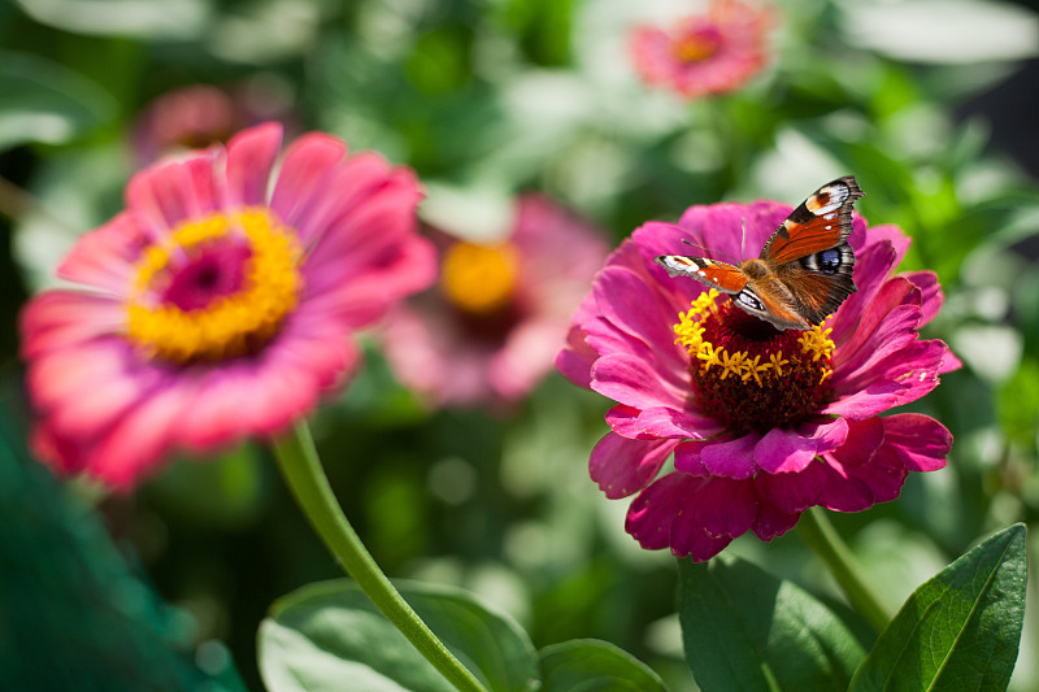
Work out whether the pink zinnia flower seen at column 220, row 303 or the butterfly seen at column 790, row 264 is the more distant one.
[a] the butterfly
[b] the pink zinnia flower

b

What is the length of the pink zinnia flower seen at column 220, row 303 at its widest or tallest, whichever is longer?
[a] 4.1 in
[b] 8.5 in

a

